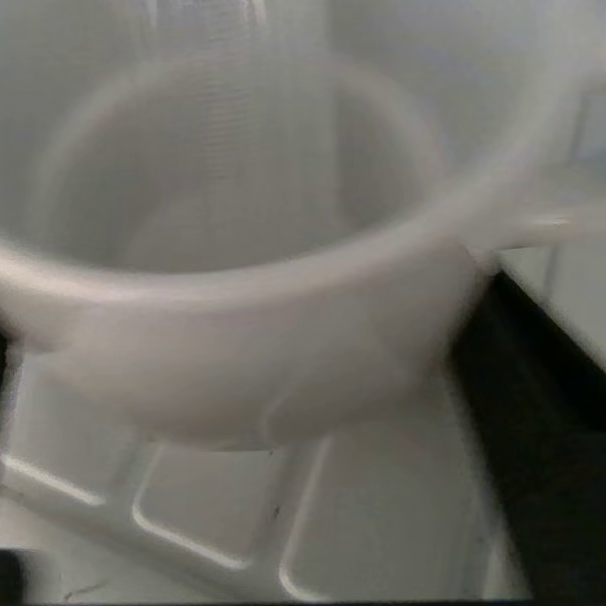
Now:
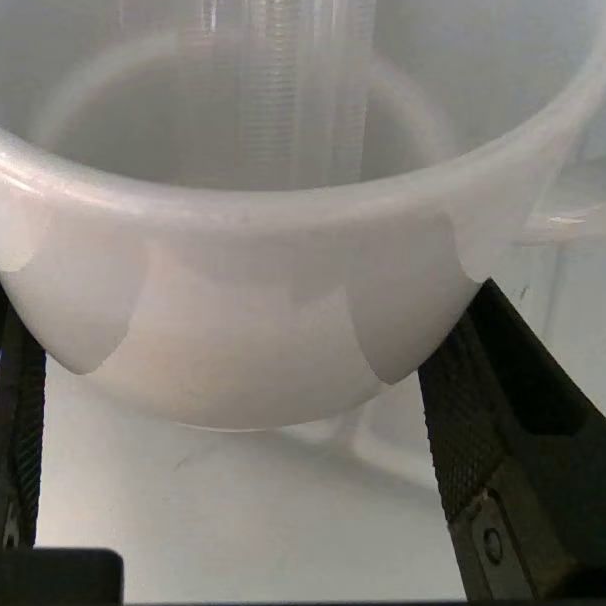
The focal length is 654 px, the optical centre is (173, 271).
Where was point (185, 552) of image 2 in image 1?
out of view
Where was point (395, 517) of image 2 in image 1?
out of view
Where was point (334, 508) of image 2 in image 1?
out of view
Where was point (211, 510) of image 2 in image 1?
out of view
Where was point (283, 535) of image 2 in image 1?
out of view
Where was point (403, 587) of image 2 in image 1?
out of view
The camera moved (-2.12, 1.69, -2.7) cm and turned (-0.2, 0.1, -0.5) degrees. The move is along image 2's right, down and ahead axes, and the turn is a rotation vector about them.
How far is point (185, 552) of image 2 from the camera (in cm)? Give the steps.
Same point in image 1: out of view, so can't triangulate
Depth by eye ≈ 14.7 cm
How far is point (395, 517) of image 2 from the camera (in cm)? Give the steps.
Same point in image 1: out of view, so can't triangulate
Depth by eye ≈ 14.2 cm
